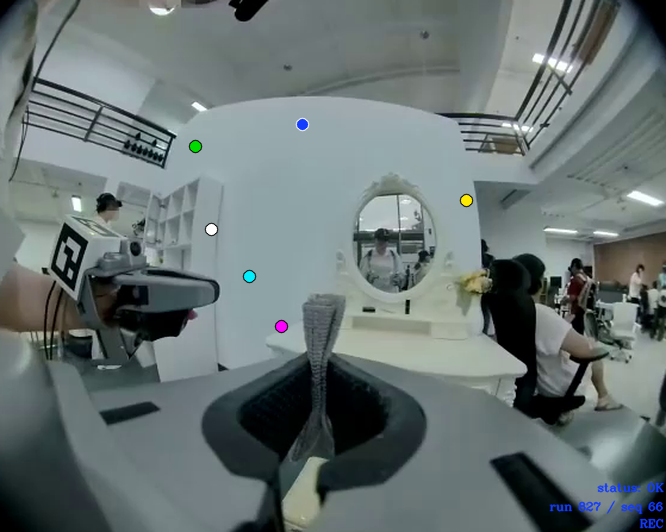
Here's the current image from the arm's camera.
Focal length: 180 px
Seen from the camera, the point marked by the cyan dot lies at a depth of 1.3 m.
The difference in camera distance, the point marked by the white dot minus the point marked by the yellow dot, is 0.6 m.
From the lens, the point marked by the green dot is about 1.8 m away.
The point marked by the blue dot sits 1.2 m from the camera.
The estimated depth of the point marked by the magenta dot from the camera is 1.2 m.
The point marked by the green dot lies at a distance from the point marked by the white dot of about 1.5 m.
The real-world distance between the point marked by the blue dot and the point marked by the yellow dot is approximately 1.3 m.
